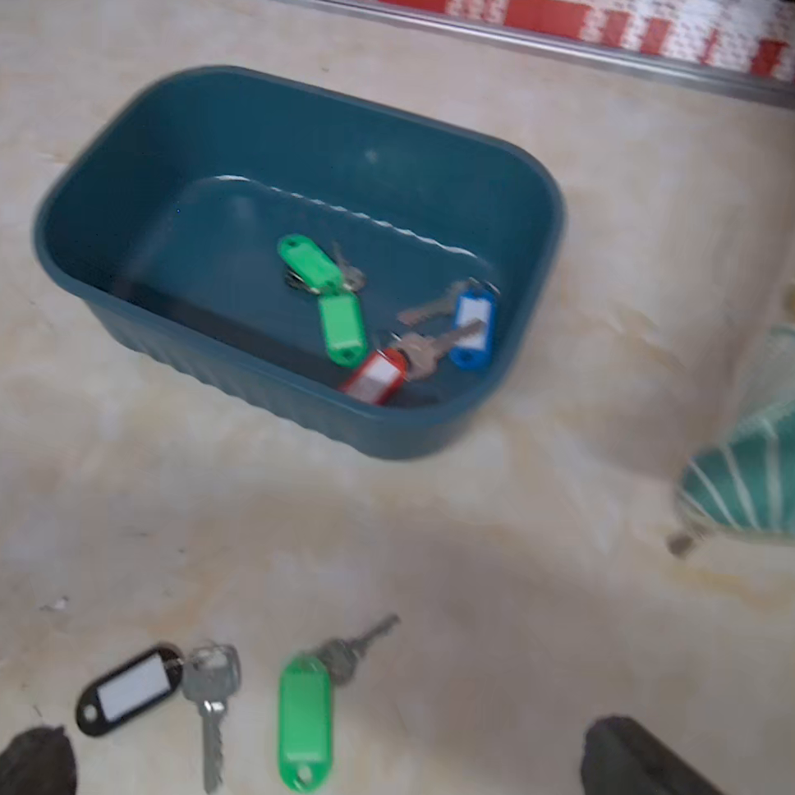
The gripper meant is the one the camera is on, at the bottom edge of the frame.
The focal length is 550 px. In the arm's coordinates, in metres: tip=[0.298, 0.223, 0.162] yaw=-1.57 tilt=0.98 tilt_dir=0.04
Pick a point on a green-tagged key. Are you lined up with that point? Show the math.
Green-tagged key: at (304, 681)
Spot straight below the gripper: (346, 779)
Error right in the picture: about -0.017 m
Error up in the picture: about 0.035 m
Picture right, in the arm's axes = (cos(yaw), sin(yaw)) = (cos(-1.57), sin(-1.57)) = (0.001, -1.000)
Picture up, in the arm's axes = (-sin(yaw), cos(yaw)) = (1.000, 0.001)
Move = error right * picture right + error up * picture up = -0.017 * (0.001, -1.000) + 0.035 * (1.000, 0.001) = (0.035, 0.017) m
New position = tip + move = (0.298, 0.223) + (0.035, 0.017) = (0.333, 0.240) m
Distance to move = sqrt(0.035^2 + 0.017^2) = 0.039 m
Lined up (within 0.02 m)? 0.039 >= 0.02, so no
